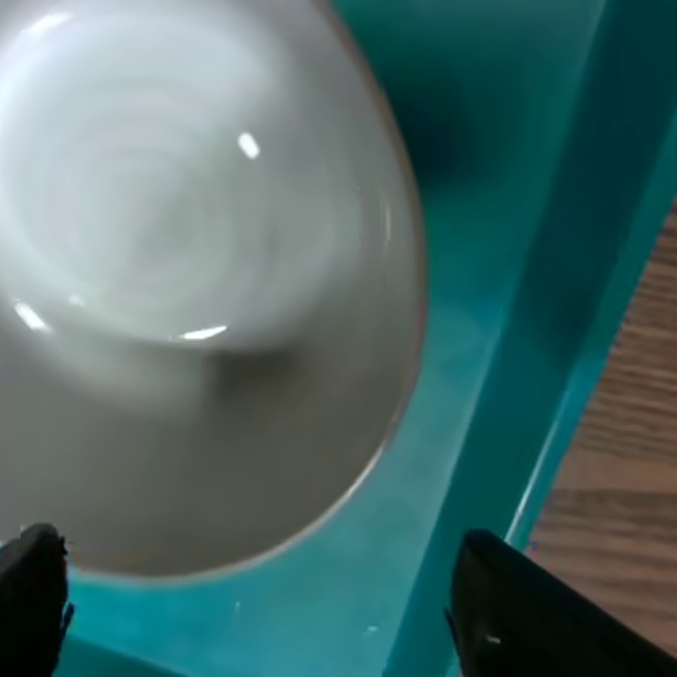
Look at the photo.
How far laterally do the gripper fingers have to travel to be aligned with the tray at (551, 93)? 5.2 cm to the right
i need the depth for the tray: 10.7 cm
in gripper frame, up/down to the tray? 6.6 cm up
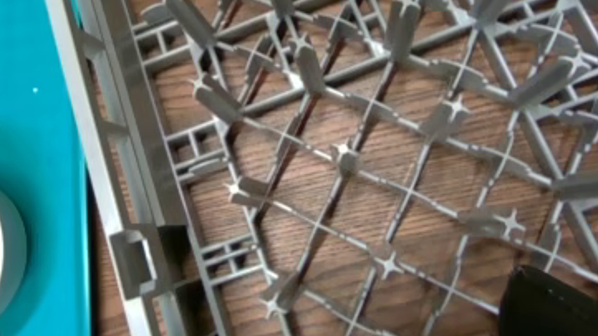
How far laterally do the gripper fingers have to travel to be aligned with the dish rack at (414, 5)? 8.1 cm to the right
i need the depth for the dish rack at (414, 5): 25.4 cm
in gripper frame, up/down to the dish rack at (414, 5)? 0.4 cm up
